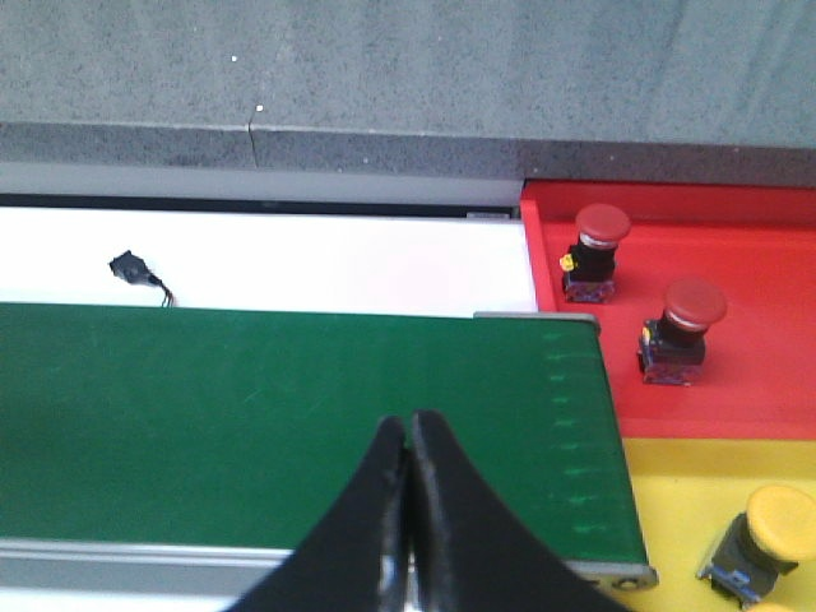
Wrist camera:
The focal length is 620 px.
Left of the end effector or right of it, where's the red-capped button at x=602, y=222?
Options: right | left

right

What's the lateral misalignment of the yellow button at x=780, y=513 relative to the jaws?
Options: right by 17.8 cm | left by 17.8 cm

right by 17.8 cm

Find the depth of the yellow button at x=780, y=513.
Options: 7.0 cm | 62.9 cm | 30.2 cm | 14.5 cm

30.2 cm

Along the approach axis only, how far from the fingertips to the red-capped button at x=602, y=222?
Options: 15.6 cm | 33.4 cm

33.4 cm

